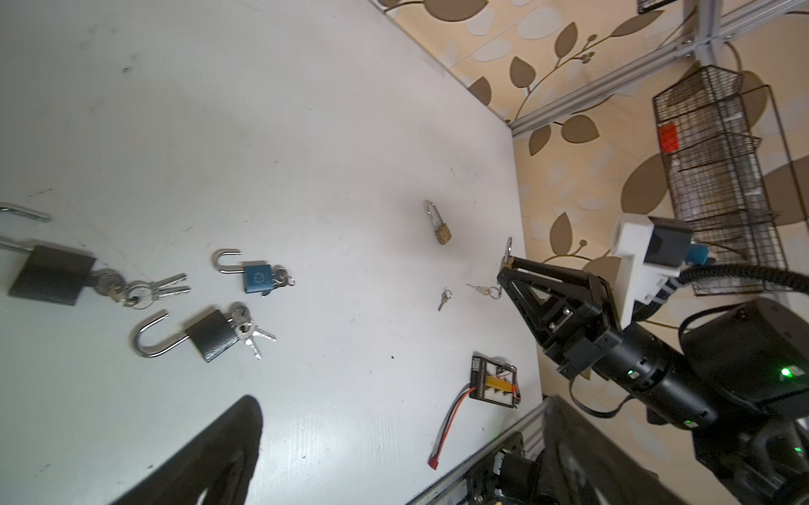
Input: Switching sharp focus from the long-shackled brass padlock seen at (x=442, y=232) to the blue padlock seen at (x=262, y=277), should the focus distance move nearer or farther?
Output: nearer
Input: If a waterline drawn on the image rose steadily from its bottom edge, which of the silver key seen at (x=245, y=328) or the long-shackled brass padlock seen at (x=442, y=232) would it reach first?
Output: the silver key
Input: Which one, the long-shackled brass padlock seen at (x=442, y=232) or the blue padlock seen at (x=262, y=277), is not the leftmost of the two?
Output: the long-shackled brass padlock
Input: Relative to the gripper in the camera image, which side does the long-shackled brass padlock seen at (x=442, y=232) leave unoccupied, left or right?
Output: left
Input: First claim: the silver key seen at (x=245, y=328) is not nearer the camera than the long-shackled brass padlock seen at (x=442, y=232). Second claim: the long-shackled brass padlock seen at (x=442, y=232) is not nearer the camera than the silver key seen at (x=245, y=328). Which is mistaken, the first claim or the second claim?
Output: the first claim
